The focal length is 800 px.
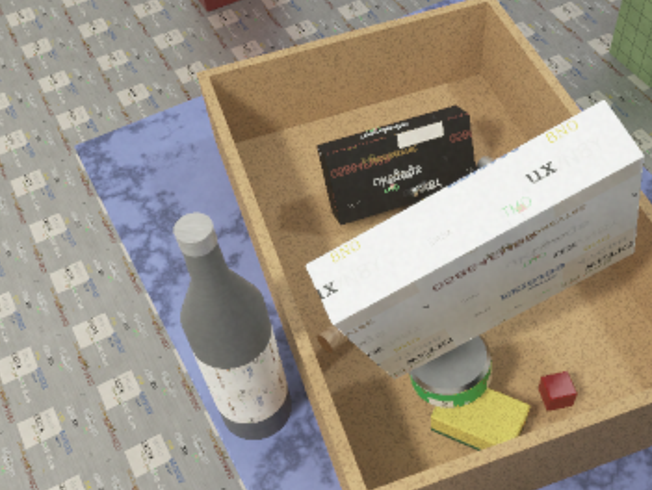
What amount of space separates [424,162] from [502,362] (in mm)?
266

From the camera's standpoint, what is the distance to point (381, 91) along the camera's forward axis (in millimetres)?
1123

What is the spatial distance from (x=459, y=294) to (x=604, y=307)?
29.9 cm

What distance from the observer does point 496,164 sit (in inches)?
24.72

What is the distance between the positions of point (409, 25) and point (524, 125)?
198 millimetres

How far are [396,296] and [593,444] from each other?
262mm

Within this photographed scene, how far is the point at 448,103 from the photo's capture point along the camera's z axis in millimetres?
1124

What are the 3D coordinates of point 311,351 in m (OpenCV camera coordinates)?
(-0.014, 0.101, 0.754)

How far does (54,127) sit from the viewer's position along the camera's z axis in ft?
7.148

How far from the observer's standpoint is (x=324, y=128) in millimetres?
1112

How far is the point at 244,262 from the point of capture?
0.982 m

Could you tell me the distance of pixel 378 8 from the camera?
2.385 metres

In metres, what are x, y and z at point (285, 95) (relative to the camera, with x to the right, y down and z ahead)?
(-0.052, -0.195, 1.075)

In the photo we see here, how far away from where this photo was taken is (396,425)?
2.701 feet

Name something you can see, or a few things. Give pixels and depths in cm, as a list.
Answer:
- can (456,375): 77.7 cm
- box (487,244): 61.1 cm
- bottle (231,336): 68.4 cm
